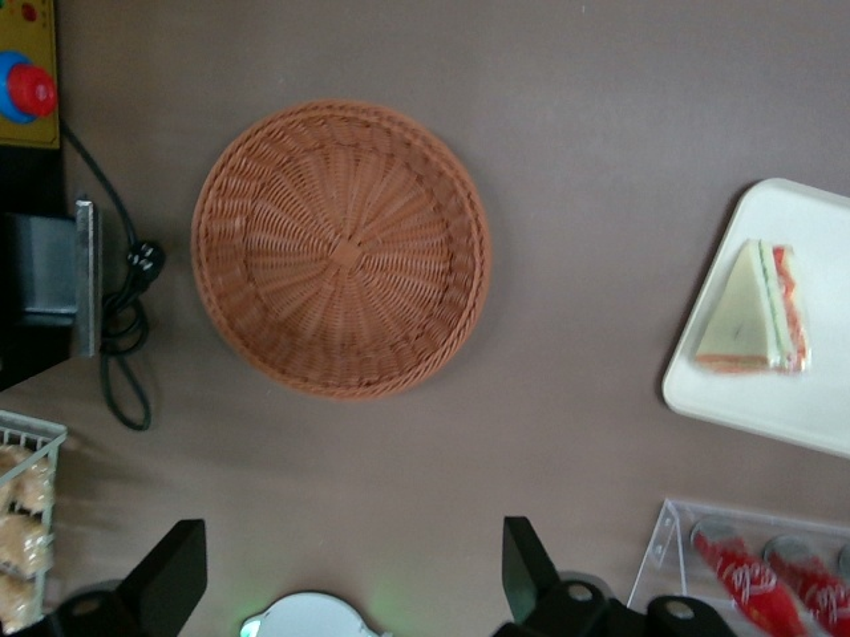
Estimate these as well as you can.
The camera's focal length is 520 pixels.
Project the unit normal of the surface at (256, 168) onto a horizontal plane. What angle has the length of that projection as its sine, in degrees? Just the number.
56
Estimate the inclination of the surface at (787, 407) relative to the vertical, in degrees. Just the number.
89
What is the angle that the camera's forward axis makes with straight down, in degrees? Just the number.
15
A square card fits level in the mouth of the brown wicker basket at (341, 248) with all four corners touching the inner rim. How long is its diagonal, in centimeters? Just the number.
27.2
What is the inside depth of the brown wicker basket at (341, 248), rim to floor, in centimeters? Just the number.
4.2
